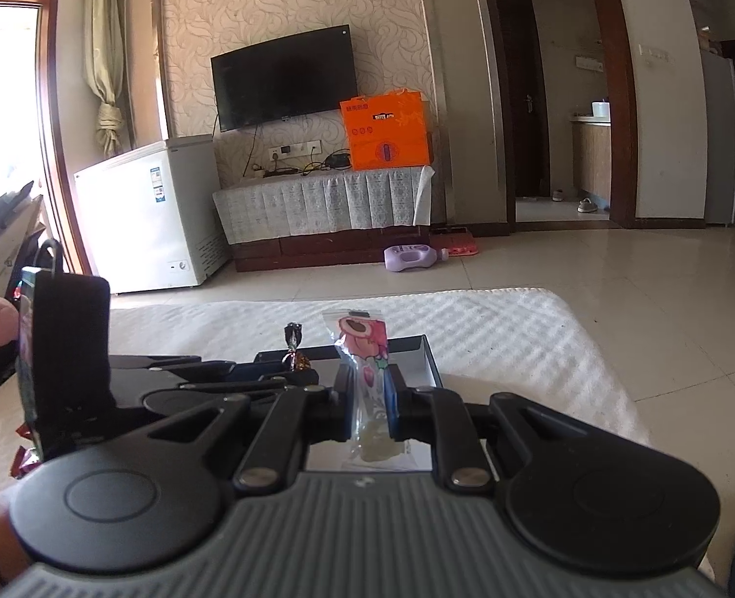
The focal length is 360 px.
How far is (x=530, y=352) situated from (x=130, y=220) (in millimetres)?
2190

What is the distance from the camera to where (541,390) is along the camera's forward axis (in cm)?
31.0

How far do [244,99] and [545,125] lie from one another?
2.770 meters

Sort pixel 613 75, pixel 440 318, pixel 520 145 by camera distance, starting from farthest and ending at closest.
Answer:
pixel 520 145
pixel 613 75
pixel 440 318

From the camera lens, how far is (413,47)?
5.926 feet

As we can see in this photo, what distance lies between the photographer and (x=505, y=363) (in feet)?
1.181

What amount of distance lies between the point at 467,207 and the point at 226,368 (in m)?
2.172

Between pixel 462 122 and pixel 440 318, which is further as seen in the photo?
pixel 462 122

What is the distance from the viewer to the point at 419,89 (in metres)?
1.928

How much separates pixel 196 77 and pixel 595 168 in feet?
10.974

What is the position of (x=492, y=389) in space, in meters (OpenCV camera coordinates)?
(0.119, 0.088, 0.327)

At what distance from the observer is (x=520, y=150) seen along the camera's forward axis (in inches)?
123.76

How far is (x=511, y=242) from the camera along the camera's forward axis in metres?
2.117

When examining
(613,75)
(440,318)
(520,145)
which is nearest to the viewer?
(440,318)

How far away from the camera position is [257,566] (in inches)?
1.59

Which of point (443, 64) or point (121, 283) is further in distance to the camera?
point (121, 283)

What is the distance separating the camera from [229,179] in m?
2.276

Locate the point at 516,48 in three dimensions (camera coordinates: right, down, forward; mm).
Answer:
(1450, -2391, 2659)

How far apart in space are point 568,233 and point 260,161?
2134 mm

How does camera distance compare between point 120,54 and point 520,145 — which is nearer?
point 120,54

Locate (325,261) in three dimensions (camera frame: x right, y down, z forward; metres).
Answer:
(-0.237, -0.210, 2.035)

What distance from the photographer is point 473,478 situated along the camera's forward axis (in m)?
0.058

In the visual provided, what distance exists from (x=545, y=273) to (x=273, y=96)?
1877mm
